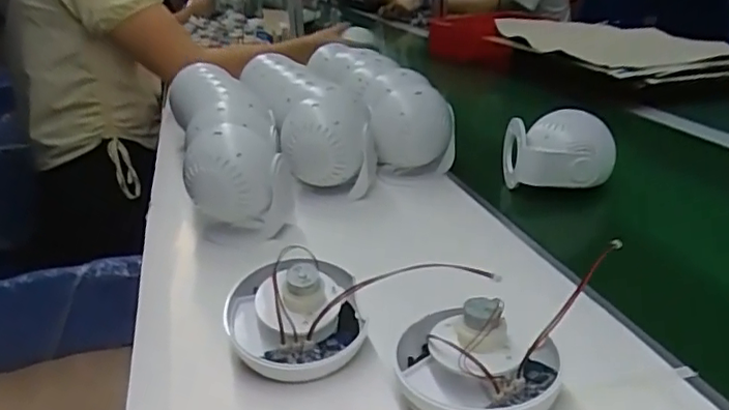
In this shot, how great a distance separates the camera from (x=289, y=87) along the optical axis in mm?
872

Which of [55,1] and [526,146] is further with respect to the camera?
[55,1]

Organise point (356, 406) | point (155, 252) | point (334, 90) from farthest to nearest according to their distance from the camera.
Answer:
point (334, 90), point (155, 252), point (356, 406)

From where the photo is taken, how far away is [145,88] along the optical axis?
121.4 centimetres

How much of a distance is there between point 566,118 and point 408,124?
192 mm

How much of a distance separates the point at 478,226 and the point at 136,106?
849mm

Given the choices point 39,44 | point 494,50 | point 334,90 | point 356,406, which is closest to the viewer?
point 356,406

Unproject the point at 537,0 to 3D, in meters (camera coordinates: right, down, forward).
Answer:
(0.688, -0.811, 2.428)

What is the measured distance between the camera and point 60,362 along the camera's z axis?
1.001 m

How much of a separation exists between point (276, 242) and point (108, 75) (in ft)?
2.414

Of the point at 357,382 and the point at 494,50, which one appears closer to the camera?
the point at 357,382

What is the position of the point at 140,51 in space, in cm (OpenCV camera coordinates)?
(-43.2, -29.6, 118.1)

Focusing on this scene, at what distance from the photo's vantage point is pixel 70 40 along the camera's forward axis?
43.15 inches

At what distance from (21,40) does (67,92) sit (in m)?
0.130

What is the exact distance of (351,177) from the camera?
76.5 cm

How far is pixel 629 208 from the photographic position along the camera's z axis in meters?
0.709

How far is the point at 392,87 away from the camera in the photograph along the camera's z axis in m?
0.821

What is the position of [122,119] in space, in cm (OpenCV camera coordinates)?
(-48.4, -17.1, 122.8)

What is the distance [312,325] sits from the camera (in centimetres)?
43.7

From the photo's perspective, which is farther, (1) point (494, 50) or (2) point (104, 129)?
(1) point (494, 50)

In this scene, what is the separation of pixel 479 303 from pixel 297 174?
43.0 cm

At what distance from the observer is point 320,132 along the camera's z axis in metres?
0.711

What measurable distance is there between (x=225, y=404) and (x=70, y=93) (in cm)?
89.5
